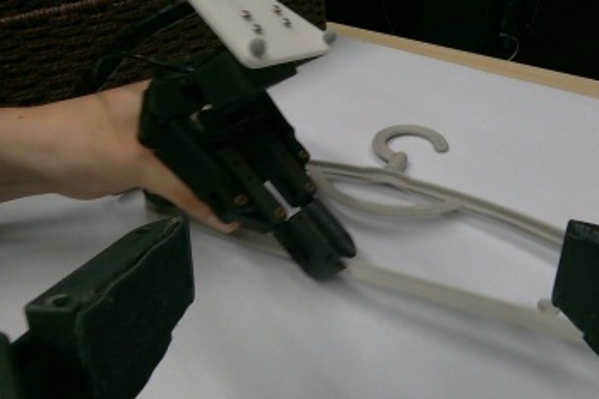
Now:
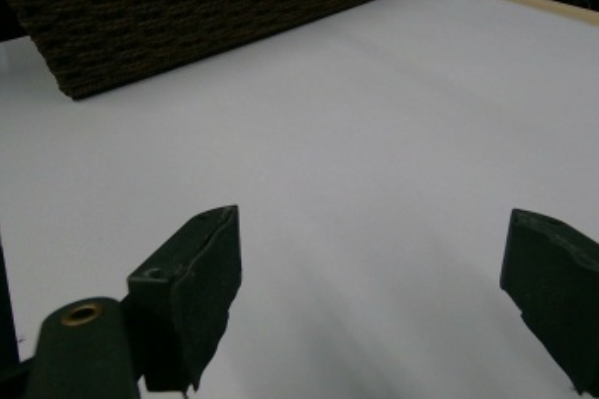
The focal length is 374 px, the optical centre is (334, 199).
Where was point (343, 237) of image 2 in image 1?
[271, 270]
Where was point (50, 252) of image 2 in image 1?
[15, 310]
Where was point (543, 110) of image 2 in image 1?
[442, 148]
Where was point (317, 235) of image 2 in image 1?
[250, 271]
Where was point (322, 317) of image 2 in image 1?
[251, 338]
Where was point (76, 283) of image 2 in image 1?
hidden
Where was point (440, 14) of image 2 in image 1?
[364, 71]
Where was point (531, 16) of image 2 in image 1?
[439, 67]
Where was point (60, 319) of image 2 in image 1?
on the gripper
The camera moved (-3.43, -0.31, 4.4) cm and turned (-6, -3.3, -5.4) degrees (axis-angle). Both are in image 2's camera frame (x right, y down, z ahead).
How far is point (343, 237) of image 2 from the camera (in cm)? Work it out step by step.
In image 1: (271, 270)
Lens distortion: small
Corrected for the turn = (271, 270) rotated by (6, 3.3, 5.4) degrees = (289, 225)
Shift in x = 289 - 343 = -54 px
Pixels from centre = 289 - 334 = -45 px
Depth = (focal length * move right - pixels from centre * move ahead) / shift = (374 * (-3.43) - (-45) * 4.4) / (-54) = (-1282.82 - (-198)) / (-54) = -1084.82 / (-54) = 20.1 cm
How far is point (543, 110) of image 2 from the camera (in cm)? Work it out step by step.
In image 1: (442, 148)
Lens distortion: small
Corrected for the turn = (442, 148) rotated by (6, 3.3, 5.4) degrees = (474, 118)
Shift in x = 474 - 543 = -69 px
Pixels from centre = 474 - 334 = 140 px
Depth = (focal length * move right - pixels from centre * move ahead) / shift = (374 * (-3.43) - 140 * 4.4) / (-69) = (-1282.82 - 616) / (-69) = -1898.82 / (-69) = 27.5 cm
